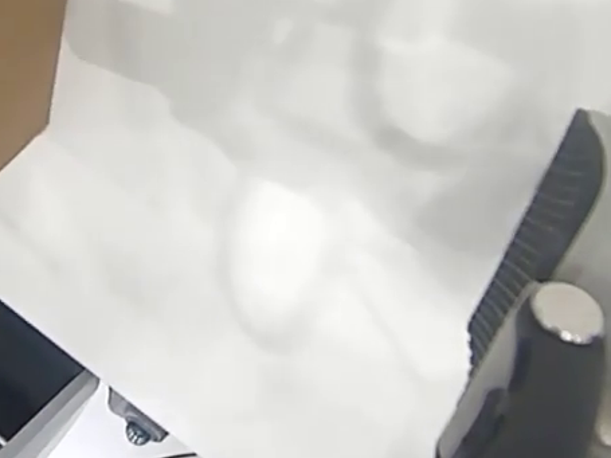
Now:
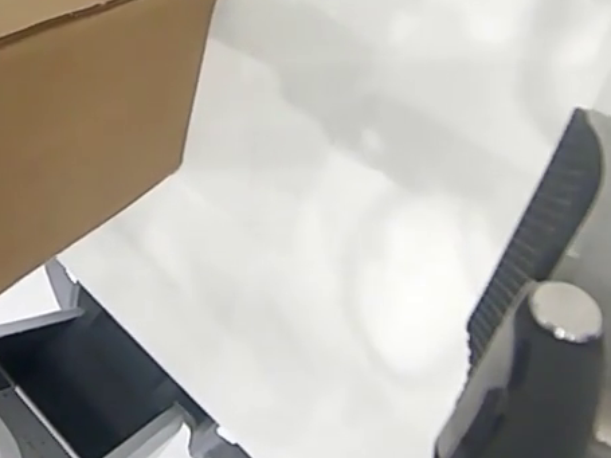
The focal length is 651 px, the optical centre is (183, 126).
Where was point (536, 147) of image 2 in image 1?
[429, 77]
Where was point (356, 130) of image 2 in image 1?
[237, 74]
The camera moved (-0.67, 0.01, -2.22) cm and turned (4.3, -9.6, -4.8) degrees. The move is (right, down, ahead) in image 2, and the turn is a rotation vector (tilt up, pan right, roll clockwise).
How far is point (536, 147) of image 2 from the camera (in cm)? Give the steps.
In image 1: (429, 77)
Lens distortion: small
With the camera's turn undone = (429, 77) rotated by (-4.3, 9.6, 4.8) degrees = (564, 151)
Parallax in x = 564 - 536 = 28 px
Pixels from centre = 564 - 183 = 381 px
Depth = (focal length * move right - pixels from centre * move ahead) / parallax = (651 * (-0.67) - 381 * (-2.22)) / 28 = (-436.17 - (-845.82)) / 28 = 409.65 / 28 = 14.6 cm
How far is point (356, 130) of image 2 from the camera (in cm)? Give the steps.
In image 1: (237, 74)
Lens distortion: small
With the camera's turn undone = (237, 74) rotated by (-4.3, 9.6, 4.8) degrees = (351, 132)
Parallax in x = 351 - 356 = -5 px, too small to triangulate
Depth ~ 17.1 cm
